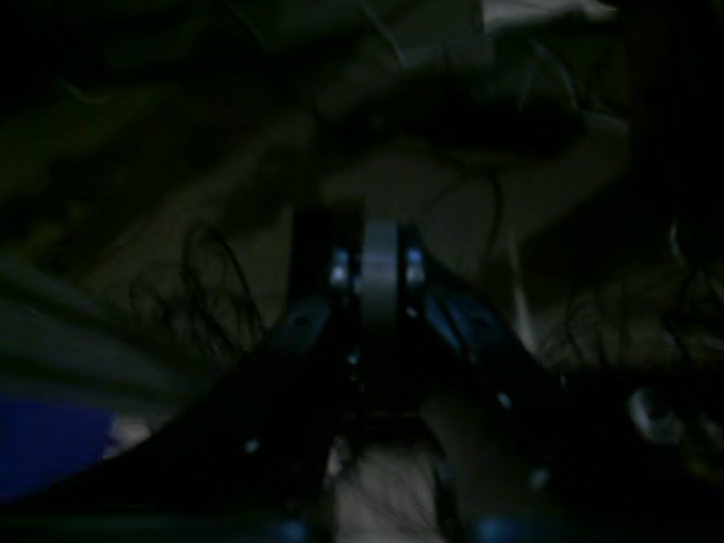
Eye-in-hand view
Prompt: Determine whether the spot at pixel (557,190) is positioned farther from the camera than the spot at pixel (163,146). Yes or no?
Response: No

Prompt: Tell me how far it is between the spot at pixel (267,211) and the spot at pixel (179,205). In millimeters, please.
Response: 151 mm

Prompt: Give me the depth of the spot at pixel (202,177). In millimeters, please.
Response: 802 mm

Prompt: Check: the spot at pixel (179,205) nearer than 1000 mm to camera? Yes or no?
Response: Yes

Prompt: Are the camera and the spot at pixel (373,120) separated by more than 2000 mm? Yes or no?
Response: No

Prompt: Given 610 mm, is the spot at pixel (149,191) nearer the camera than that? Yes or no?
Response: No

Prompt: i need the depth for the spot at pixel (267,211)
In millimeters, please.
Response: 763 mm

